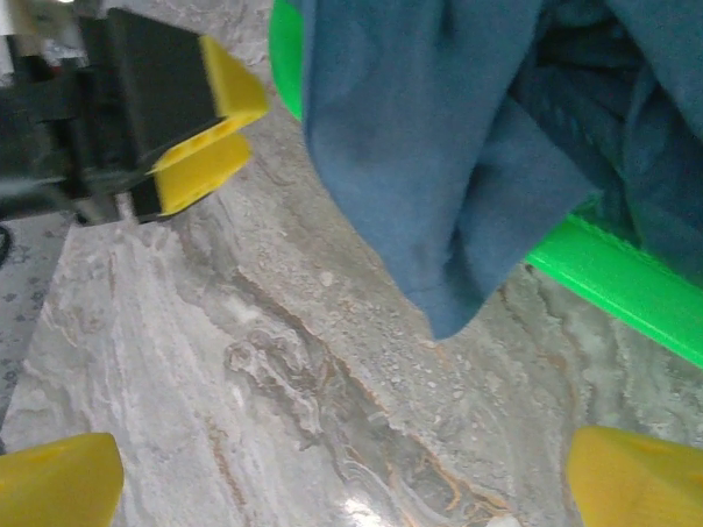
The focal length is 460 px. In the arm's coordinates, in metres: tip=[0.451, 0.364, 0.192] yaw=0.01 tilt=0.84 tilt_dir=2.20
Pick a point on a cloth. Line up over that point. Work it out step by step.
Cloth: pixel (463, 121)
Going straight down, the gripper lands at: (523, 404)
Offset right in the image ≈ 0.015 m, ignoring height (the point only appears left of the landing spot because of the viewpoint)
Offset up in the image ≈ 0.097 m
Image right, in the arm's axes = (cos(yaw), sin(yaw)) = (cos(0.01), sin(0.01)) = (1.000, 0.010)
Image up, in the arm's axes = (-sin(yaw), cos(yaw)) = (-0.010, 1.000)
Move = offset right × image right + offset up × image up = 0.015 × (1.000, 0.010) + 0.097 × (-0.010, 1.000) = (0.014, 0.097) m
New position = tip + move = (0.451, 0.364) + (0.014, 0.097) = (0.465, 0.461) m
Distance to move = √(0.014² + 0.097²) = 0.098 m
Lined up to begin with (within 0.02 m)? 0.098 ≥ 0.02, so no
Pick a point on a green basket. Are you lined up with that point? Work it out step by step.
Green basket: pixel (619, 278)
Going straight down, the gripper lands at: (523, 404)
Offset right in the image ≈ 0.051 m
Offset up in the image ≈ 0.043 m
Image right, in the arm's axes = (cos(yaw), sin(yaw)) = (cos(0.01), sin(0.01)) = (1.000, 0.010)
Image up, in the arm's axes = (-sin(yaw), cos(yaw)) = (-0.010, 1.000)
Move = offset right × image right + offset up × image up = 0.051 × (1.000, 0.010) + 0.043 × (-0.010, 1.000) = (0.051, 0.044) m
New position = tip + move = (0.451, 0.364) + (0.051, 0.044) = (0.502, 0.408) m
Distance to move = √(0.051² + 0.044²) = 0.067 m
Lined up (within 0.02 m)? 0.067 ≥ 0.02, so no
